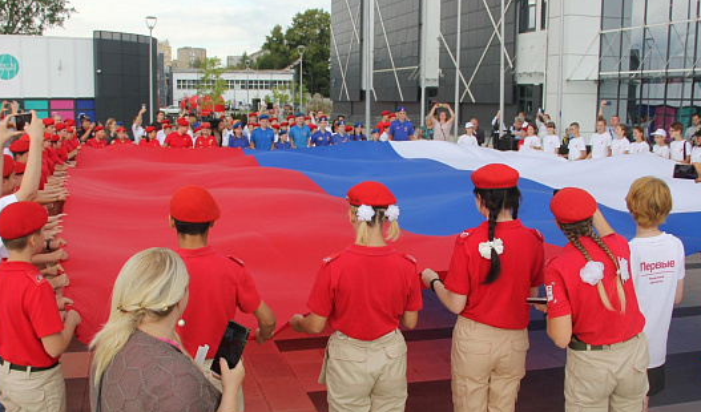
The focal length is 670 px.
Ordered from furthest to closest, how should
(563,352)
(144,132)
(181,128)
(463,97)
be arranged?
(463,97) > (144,132) > (181,128) > (563,352)

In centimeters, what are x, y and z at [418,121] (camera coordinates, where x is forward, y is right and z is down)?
(3606, 360, -449)

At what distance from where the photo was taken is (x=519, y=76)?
26.8 metres

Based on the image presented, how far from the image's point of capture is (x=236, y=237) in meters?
4.30

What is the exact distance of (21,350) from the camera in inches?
113

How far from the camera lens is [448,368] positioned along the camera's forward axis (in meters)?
5.45

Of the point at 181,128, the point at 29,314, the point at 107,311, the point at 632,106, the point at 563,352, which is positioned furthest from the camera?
the point at 632,106

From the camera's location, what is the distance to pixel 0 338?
9.45ft

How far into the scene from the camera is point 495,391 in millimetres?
3413

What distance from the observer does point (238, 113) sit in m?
47.4

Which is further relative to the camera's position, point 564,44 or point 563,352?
point 564,44

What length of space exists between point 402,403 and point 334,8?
4872cm

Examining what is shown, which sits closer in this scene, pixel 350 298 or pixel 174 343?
pixel 174 343

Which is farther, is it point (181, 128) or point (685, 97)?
point (685, 97)

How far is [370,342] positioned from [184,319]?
2.80 feet

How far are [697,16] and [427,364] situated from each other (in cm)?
1802

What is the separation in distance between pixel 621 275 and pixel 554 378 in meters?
2.45

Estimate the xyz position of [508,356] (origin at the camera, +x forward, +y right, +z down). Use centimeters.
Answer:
(336, 79, 75)

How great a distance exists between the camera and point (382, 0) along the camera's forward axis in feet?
130

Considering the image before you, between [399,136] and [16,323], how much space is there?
11524 millimetres

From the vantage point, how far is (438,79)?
33.3 meters

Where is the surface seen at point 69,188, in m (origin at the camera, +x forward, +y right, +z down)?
(5.70, -2.39, -0.15)

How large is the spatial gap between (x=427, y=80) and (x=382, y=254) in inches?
1296
